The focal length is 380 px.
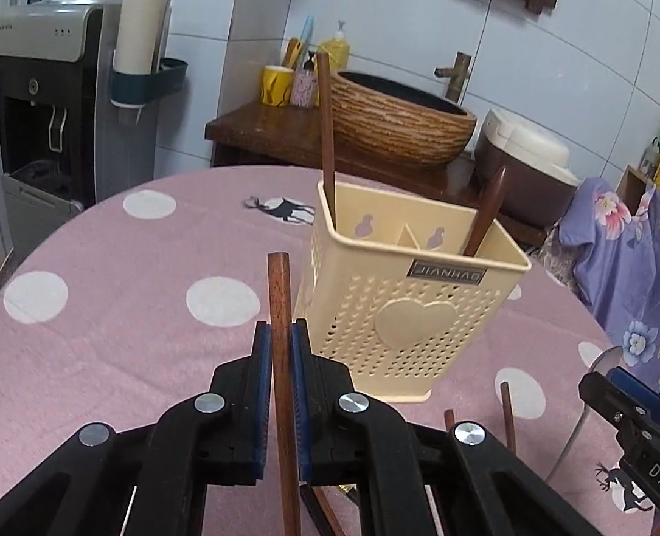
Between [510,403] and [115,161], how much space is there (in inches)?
32.89

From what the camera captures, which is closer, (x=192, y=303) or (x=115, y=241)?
(x=192, y=303)

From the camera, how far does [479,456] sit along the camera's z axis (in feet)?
0.22

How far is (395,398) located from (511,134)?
1.938ft

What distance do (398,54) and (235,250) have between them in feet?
2.96

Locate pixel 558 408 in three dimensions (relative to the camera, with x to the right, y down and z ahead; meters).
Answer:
(0.255, 0.157, 0.335)

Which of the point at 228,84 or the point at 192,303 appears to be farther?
the point at 228,84

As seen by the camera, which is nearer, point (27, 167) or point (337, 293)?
point (337, 293)

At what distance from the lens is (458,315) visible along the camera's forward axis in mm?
239

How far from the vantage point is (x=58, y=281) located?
0.29 m

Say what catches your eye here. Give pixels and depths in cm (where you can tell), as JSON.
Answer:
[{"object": "brown wooden chopstick", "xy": [281, 291], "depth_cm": 13.4}, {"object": "wooden spoon", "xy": [488, 212], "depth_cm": 26.1}, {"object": "water dispenser", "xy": [56, 103]}, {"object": "woven basin", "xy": [402, 121], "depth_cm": 69.5}, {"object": "pink dotted tablecloth", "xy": [135, 254], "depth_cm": 35.5}, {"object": "cream perforated utensil holder", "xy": [402, 309], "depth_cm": 22.6}]

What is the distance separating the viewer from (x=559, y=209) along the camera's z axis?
69.0 cm

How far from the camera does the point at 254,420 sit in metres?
0.08

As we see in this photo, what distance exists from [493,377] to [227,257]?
0.31m

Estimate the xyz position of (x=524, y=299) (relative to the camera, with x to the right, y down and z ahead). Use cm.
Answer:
(28.3, 5.0, 48.8)

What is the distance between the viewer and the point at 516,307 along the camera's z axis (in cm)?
46.5

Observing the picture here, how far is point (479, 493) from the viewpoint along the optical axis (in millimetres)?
56

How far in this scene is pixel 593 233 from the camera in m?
0.67
